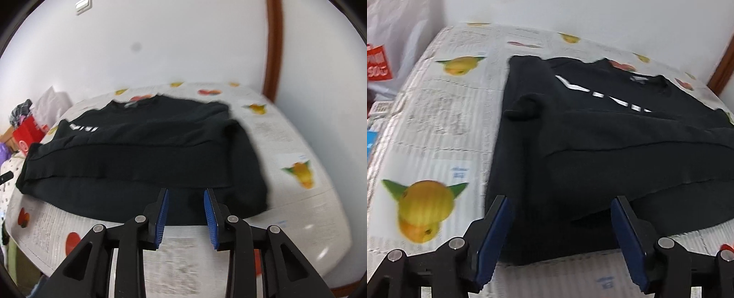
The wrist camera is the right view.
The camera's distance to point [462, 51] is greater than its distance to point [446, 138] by 13.2 cm.
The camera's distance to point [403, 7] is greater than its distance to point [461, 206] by 14.0 cm.
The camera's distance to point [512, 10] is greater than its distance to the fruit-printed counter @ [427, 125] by 24.6 cm.
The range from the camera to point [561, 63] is 36.0 cm.
